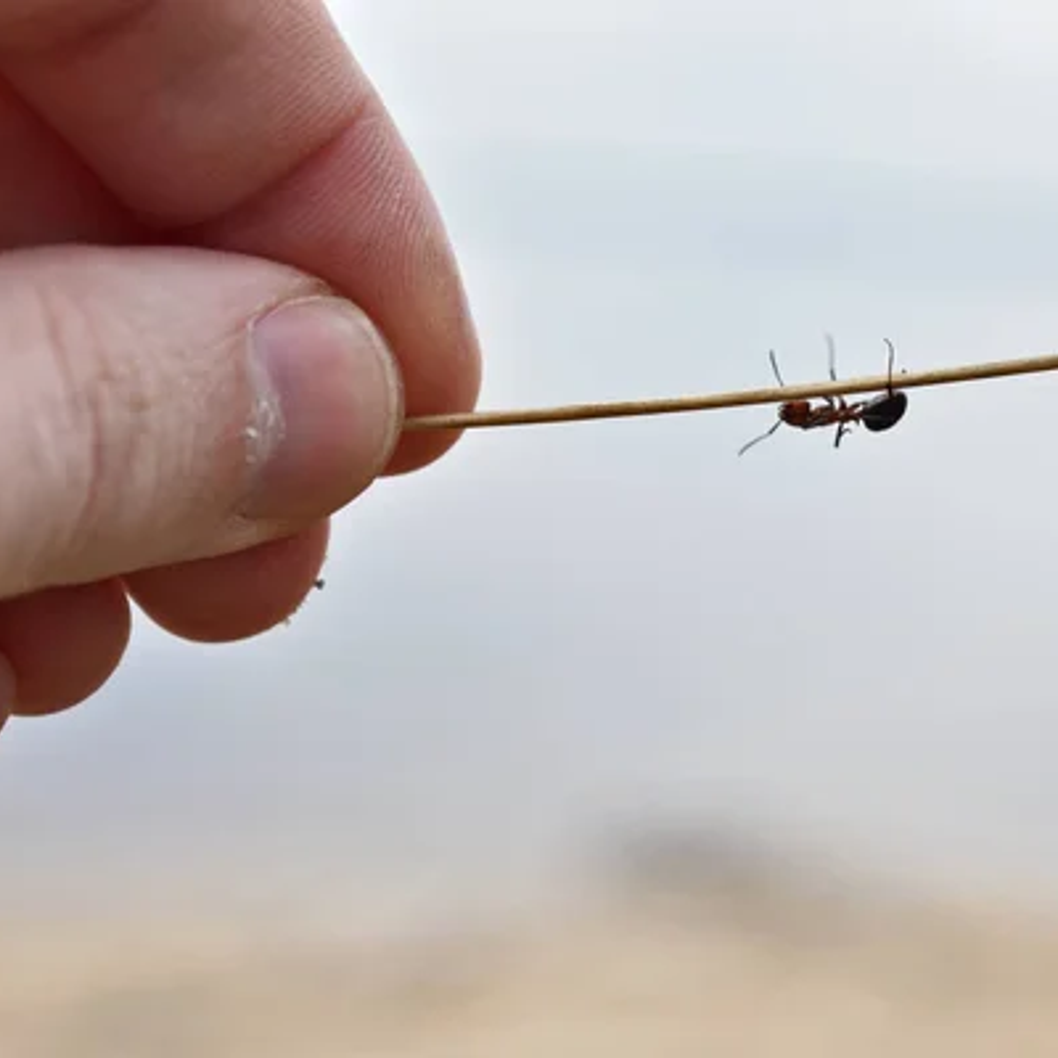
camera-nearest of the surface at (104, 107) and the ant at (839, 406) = the surface at (104, 107)
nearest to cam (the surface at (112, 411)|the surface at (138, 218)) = the surface at (112, 411)
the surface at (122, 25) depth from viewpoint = 15.9 cm
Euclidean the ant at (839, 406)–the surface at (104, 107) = 6.6 cm
